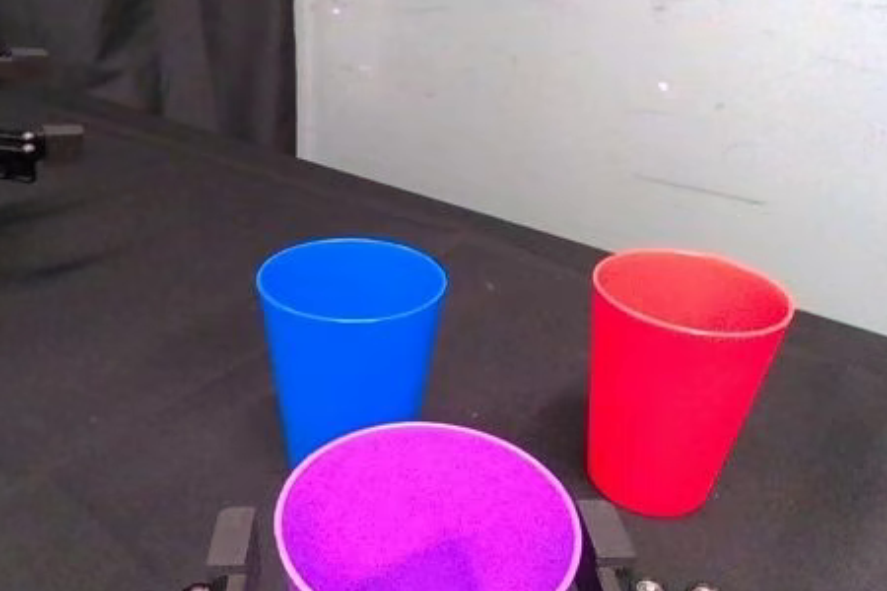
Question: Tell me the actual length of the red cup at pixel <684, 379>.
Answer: 94 mm

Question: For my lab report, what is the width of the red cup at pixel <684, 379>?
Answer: 56 mm

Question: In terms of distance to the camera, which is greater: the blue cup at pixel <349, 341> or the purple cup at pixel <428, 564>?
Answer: the blue cup

